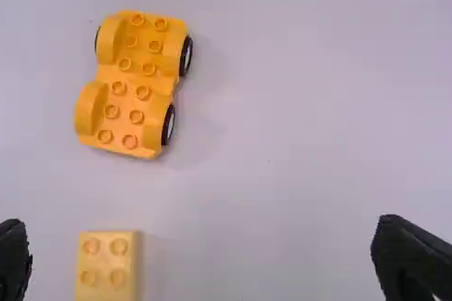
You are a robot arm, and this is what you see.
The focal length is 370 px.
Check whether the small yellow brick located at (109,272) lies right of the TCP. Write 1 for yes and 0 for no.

0

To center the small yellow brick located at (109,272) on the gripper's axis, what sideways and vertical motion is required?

left by 5.2 centimetres, down by 10.1 centimetres

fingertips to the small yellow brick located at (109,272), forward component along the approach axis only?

7.1 centimetres

